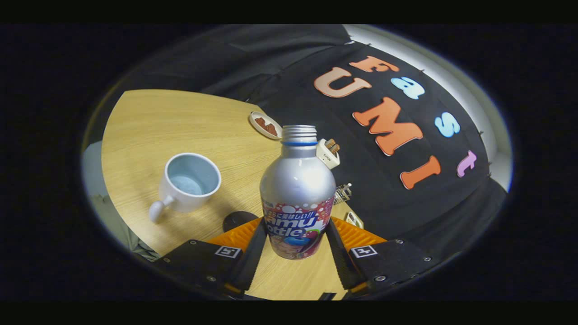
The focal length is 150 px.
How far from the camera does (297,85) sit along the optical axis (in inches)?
36.29

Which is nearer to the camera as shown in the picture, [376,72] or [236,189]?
[236,189]

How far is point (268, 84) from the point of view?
0.966 m

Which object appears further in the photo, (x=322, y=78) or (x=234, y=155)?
(x=322, y=78)

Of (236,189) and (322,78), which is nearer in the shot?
(236,189)

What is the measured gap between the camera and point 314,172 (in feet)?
0.354

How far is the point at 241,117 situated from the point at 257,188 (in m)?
0.451

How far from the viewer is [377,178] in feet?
2.489

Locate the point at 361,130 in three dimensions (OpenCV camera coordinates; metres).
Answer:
(0.409, -0.237, 0.776)

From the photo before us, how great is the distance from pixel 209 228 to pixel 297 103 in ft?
3.205

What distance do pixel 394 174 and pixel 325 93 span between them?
73.5 cm

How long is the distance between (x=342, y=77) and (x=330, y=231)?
1.047 metres

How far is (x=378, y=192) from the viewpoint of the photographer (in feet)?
2.475

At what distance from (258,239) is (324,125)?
2.874ft

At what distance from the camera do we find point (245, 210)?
29.2cm

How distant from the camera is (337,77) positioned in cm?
79.8

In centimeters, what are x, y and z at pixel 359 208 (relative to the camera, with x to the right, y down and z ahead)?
(41.1, 31.5, 80.3)

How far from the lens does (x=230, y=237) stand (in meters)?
0.098

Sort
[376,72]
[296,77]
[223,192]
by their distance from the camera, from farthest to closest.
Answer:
1. [296,77]
2. [376,72]
3. [223,192]

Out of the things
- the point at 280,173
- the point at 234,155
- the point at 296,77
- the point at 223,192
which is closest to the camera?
the point at 280,173

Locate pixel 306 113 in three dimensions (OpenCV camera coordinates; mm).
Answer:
(87, -392, 912)

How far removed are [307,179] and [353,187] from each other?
0.810 meters

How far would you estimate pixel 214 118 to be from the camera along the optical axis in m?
0.448
